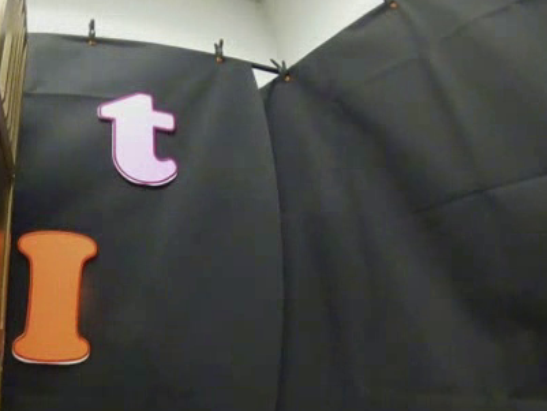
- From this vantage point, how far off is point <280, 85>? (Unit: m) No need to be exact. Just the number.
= 1.42
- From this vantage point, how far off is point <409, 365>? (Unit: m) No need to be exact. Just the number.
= 0.82
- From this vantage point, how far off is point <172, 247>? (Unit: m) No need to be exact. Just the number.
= 1.04
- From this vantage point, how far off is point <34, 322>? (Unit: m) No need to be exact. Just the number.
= 0.80
